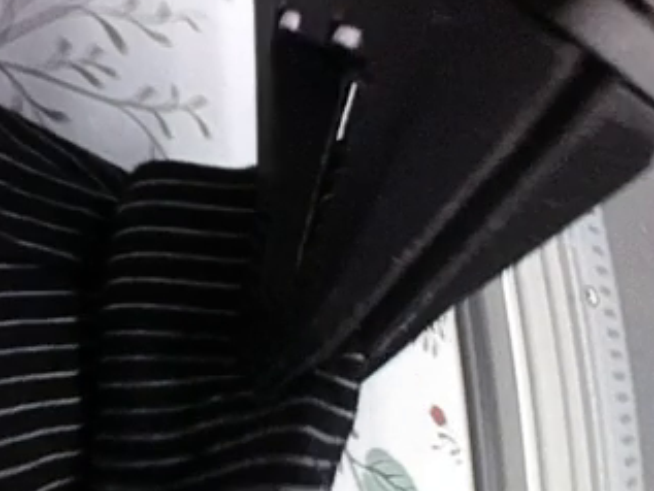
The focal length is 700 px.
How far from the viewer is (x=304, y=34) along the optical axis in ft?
0.381

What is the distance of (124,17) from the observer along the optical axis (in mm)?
177

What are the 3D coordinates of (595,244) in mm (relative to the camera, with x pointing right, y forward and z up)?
(143, 357, 1)

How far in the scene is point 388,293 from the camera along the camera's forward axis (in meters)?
0.117

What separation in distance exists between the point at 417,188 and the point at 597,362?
0.259 metres

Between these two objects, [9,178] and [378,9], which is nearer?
[378,9]

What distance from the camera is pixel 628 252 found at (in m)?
0.395

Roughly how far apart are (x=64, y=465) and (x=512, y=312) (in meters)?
0.203

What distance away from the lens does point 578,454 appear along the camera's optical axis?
11.39 inches

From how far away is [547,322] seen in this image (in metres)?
0.297

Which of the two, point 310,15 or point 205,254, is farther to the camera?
point 205,254

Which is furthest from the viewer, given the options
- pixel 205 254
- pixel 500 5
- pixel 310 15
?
pixel 205 254

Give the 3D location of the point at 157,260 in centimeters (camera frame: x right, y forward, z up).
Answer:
(-3.1, 12.7, -0.3)

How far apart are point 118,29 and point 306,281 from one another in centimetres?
10.2

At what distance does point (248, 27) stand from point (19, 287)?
0.126 m

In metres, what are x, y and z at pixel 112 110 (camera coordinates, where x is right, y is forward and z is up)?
(-0.052, 0.165, 0.034)

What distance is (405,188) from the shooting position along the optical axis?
9.8 centimetres

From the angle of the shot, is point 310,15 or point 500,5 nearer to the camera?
point 500,5

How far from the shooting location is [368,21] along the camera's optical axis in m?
0.094

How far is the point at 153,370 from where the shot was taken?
12.2 cm

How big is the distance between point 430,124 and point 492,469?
20.8cm

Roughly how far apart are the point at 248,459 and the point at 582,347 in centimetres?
23.6

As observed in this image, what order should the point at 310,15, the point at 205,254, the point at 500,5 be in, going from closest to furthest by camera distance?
the point at 500,5, the point at 310,15, the point at 205,254
